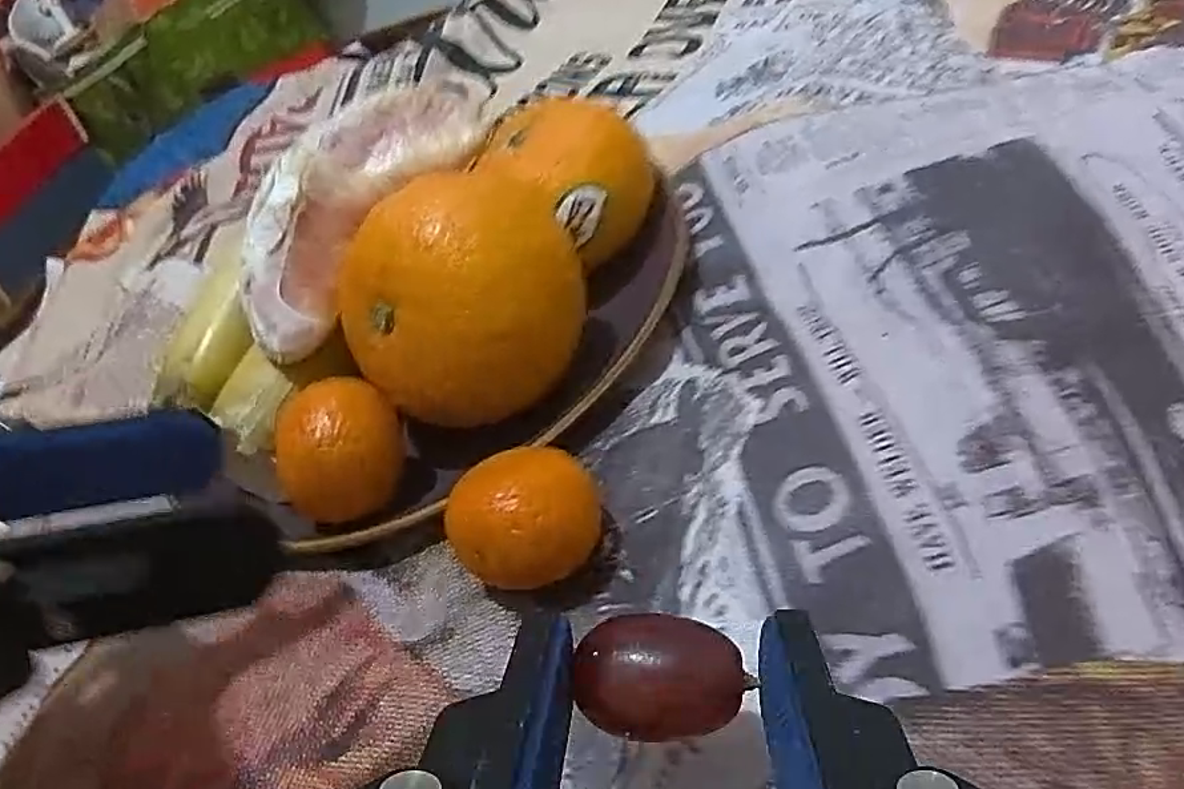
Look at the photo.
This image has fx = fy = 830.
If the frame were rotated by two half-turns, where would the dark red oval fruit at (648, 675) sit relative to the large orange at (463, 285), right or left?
right
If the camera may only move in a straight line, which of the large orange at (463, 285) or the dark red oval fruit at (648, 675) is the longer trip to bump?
the large orange
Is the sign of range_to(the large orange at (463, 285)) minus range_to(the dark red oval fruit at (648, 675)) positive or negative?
positive
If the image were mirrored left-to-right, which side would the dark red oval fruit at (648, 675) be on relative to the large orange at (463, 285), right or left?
left
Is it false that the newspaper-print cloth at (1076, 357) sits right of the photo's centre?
no
